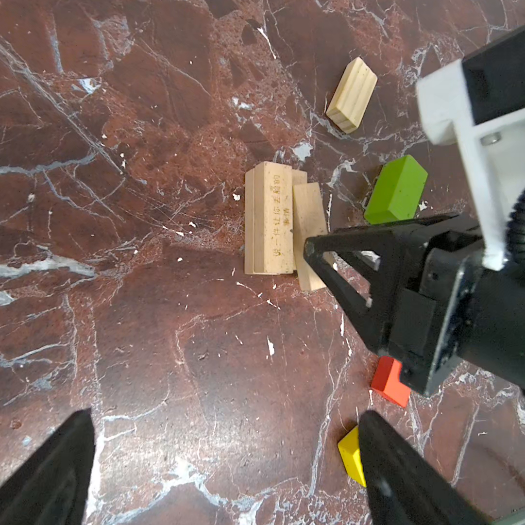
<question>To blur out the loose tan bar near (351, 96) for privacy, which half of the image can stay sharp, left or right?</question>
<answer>left</answer>
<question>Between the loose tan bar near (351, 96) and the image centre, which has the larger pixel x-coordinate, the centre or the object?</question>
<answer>the object</answer>
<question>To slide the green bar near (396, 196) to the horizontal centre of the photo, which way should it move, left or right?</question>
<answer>left</answer>
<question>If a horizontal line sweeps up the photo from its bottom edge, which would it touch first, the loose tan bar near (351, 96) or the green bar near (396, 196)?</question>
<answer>the green bar</answer>
